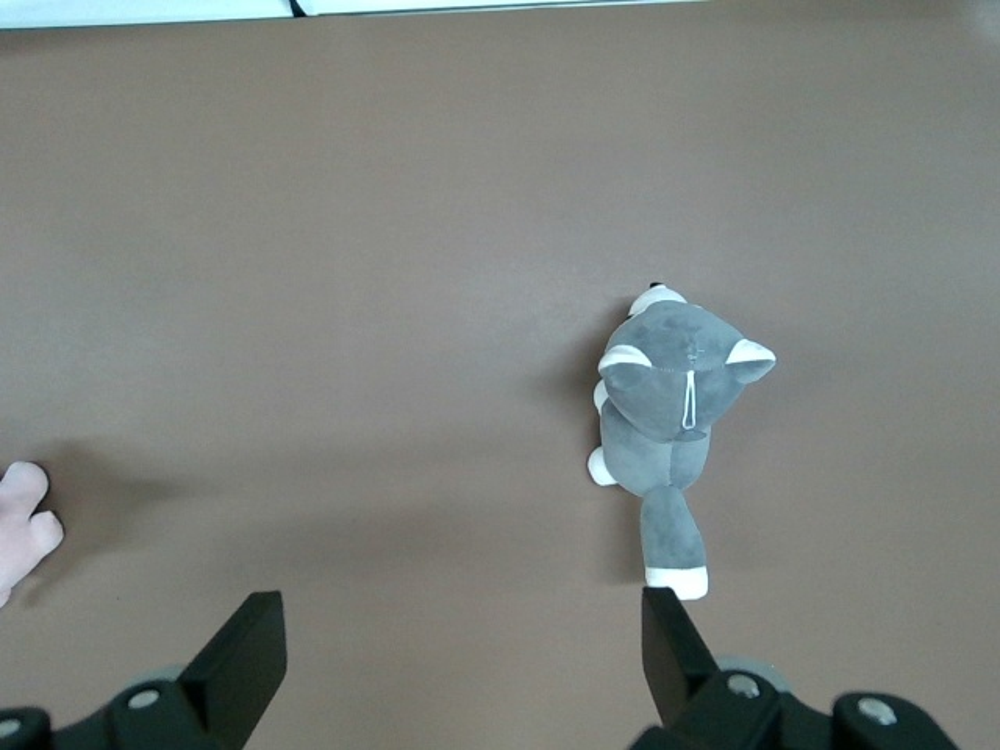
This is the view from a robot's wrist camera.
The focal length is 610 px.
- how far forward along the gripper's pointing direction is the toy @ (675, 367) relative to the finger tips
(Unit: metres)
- 0.308 metres
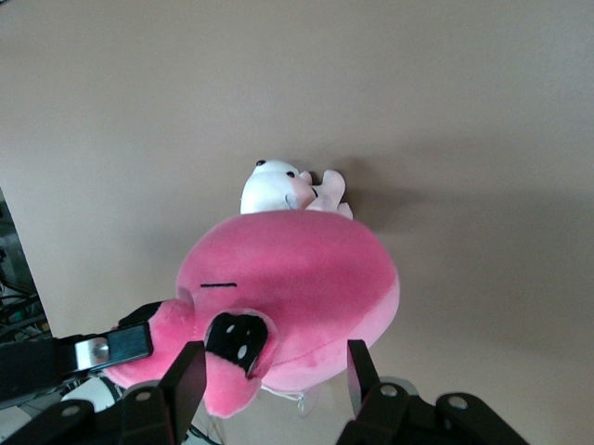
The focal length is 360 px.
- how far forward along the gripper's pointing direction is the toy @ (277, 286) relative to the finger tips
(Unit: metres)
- 0.040 metres
